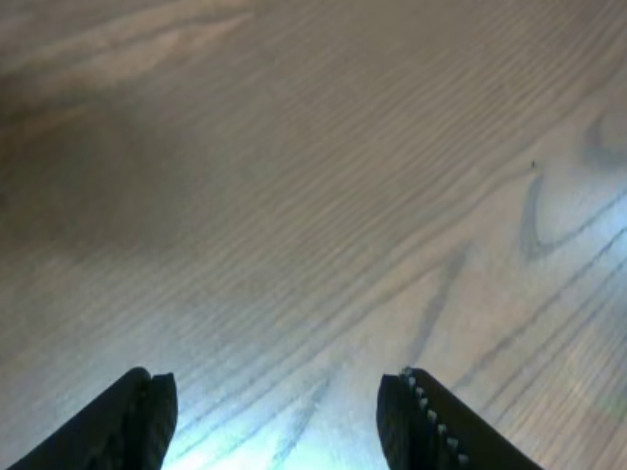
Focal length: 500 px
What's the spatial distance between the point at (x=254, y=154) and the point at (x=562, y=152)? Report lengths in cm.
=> 21.9 centimeters.
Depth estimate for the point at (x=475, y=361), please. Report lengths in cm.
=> 29.6 centimeters.
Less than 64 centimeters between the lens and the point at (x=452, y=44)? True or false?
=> True.
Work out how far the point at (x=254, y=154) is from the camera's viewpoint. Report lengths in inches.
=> 10.2 inches.
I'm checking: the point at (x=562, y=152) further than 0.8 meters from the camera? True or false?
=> False.
